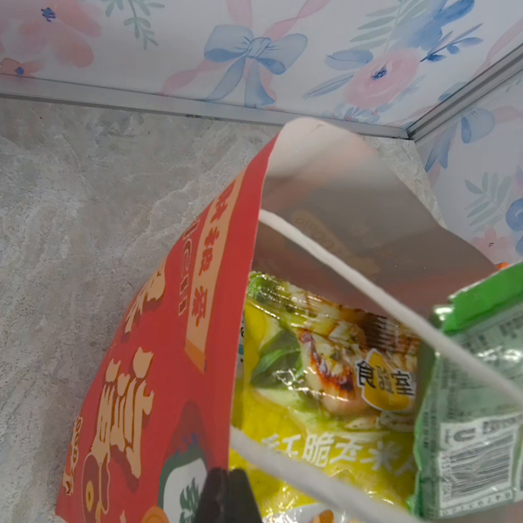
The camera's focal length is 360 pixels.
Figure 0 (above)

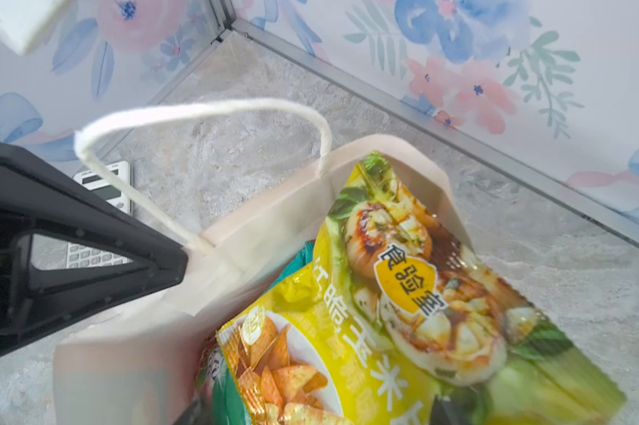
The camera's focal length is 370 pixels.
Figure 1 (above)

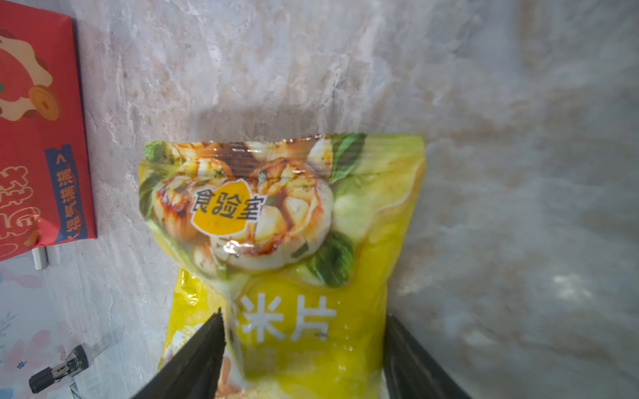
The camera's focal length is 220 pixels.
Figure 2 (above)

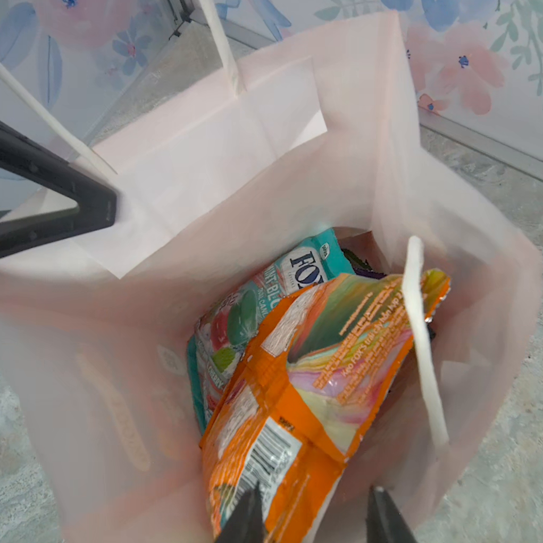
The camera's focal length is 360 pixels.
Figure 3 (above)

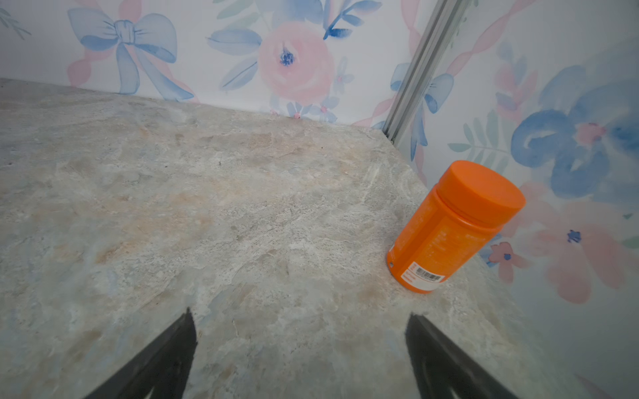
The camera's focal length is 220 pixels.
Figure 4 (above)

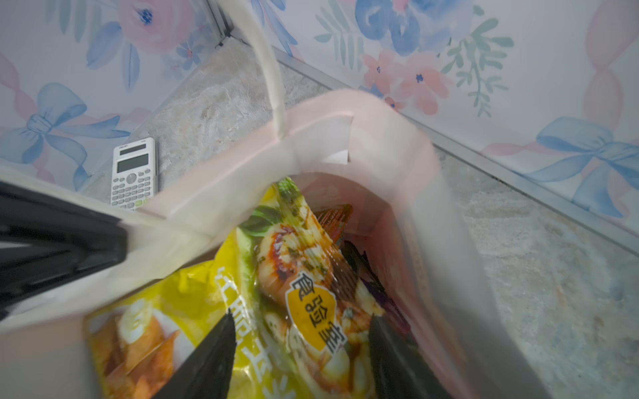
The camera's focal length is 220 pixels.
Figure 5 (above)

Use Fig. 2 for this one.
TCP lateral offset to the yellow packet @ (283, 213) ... 0.2 inches left
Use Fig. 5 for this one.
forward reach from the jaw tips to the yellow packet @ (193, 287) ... 1.0 inches
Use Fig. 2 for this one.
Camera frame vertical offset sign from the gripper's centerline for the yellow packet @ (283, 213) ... up
